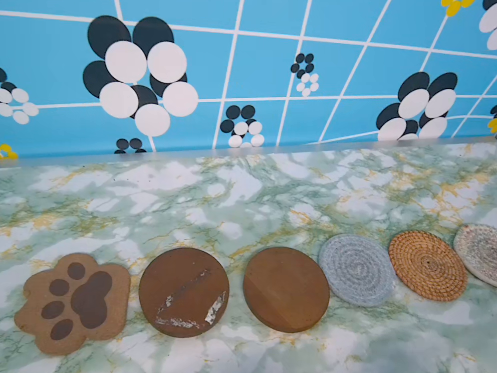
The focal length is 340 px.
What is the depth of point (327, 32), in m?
0.499
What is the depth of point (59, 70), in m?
0.465
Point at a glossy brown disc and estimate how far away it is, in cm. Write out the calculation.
Position in the image: (286, 285)
Opposite edges: (243, 281), (329, 298)
Span in the image = sqrt((329 - 243)^2 + (298 - 281)^2) = 88 px
Physical span ≈ 10.8 cm
Depth = focal length * physical span / span in the image = 340 * 10.8 / 88 = 41.7 cm
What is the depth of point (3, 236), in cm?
43.9
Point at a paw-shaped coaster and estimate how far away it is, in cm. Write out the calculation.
Position in the image: (75, 308)
Opposite edges: (26, 299), (126, 311)
Span in the image = sqrt((126 - 26)^2 + (311 - 299)^2) = 101 px
Physical span ≈ 11.5 cm
Depth = focal length * physical span / span in the image = 340 * 11.5 / 101 = 38.7 cm
